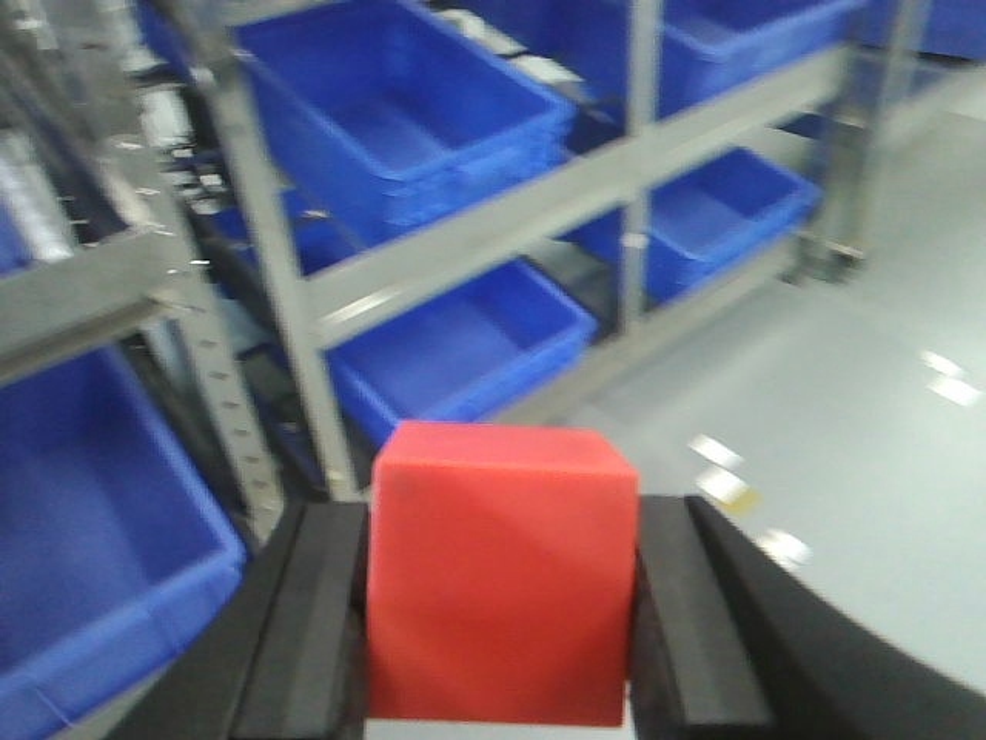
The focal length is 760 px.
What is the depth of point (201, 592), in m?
0.914
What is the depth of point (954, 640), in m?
1.147
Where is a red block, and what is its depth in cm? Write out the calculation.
Location: (504, 524)
Edge pixels: (370, 568), (632, 579)
Size in pixels = sqrt((632 - 370)^2 + (579 - 568)^2) = 262 px
Real size ≈ 3.3 cm
Distance = focal length * real size / size in pixels = 760 * 3.3 / 262 = 9.6 cm
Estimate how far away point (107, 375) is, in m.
1.178
